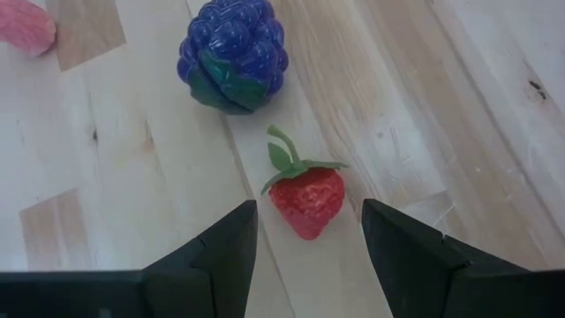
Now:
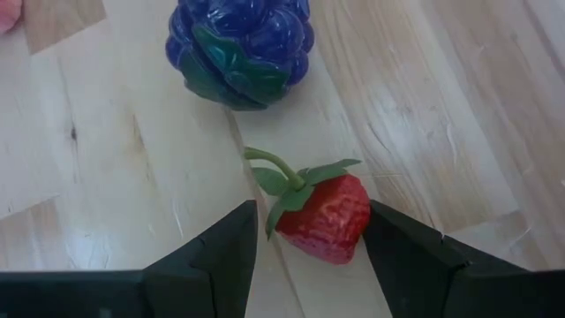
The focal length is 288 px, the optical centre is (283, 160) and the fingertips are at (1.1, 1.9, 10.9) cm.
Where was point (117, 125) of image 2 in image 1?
[132, 128]
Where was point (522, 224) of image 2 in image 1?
[448, 201]
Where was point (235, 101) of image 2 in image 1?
[229, 107]
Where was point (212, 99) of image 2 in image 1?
[212, 106]
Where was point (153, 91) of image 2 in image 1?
[161, 100]
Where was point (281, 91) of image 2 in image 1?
[262, 100]
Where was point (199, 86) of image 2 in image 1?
[202, 95]
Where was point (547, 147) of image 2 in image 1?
[466, 143]
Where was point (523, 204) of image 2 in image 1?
[448, 186]
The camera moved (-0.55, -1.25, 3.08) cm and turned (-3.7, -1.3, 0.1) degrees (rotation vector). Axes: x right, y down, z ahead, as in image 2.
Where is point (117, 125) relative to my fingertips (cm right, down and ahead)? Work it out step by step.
In image 1: (132, 128)
Lens distortion: small
With the camera's turn undone = (132, 128) rotated by (3.7, 1.3, -0.1) degrees = (139, 110)
Disparity in x = 139 - 117 = 22 px
Pixels from centre = 139 - 283 = -144 px
Depth = (focal length * move right - pixels from centre * move ahead) / disparity = (288 * (-0.55) - (-144) * 3.08) / 22 = (-158.4 - (-443.52)) / 22 = 285.12 / 22 = 13.0 cm
Right of the camera = (x - centre x) * depth / focal length = (117 - 283) * 13.0 / 288 = -7.5 cm
Down from the camera = (y - centre y) * depth / focal length = (125 - 160) * 13.0 / 288 = -1.6 cm
From the fingertips = (right, down, depth) - fingertips = (-7.5, -1.6, 13.0) - (1.1, 1.9, 10.9) = (-8.6, -3.5, 2.1) cm
Would closing now pinch that exact spot? no
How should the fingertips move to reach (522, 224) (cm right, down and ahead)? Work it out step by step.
In image 1: (448, 201)
Lens distortion: small
With the camera's turn undone = (448, 201) rotated by (3.7, 1.3, -0.1) degrees = (456, 182)
Disparity in x = 456 - 522 = -66 px
Pixels from centre = 456 - 283 = 173 px
Depth = (focal length * move right - pixels from centre * move ahead) / disparity = (288 * (-0.55) - 173 * 3.08) / (-66) = (-158.4 - 532.84) / (-66) = -691.24 / (-66) = 10.5 cm
Right of the camera = (x - centre x) * depth / focal length = (522 - 283) * 10.5 / 288 = 8.7 cm
Down from the camera = (y - centre y) * depth / focal length = (224 - 160) * 10.5 / 288 = 2.3 cm
From the fingertips = (right, down, depth) - fingertips = (8.7, 2.3, 10.5) - (1.1, 1.9, 10.9) = (7.6, 0.4, -0.4) cm
Would closing now pinch that exact spot? no
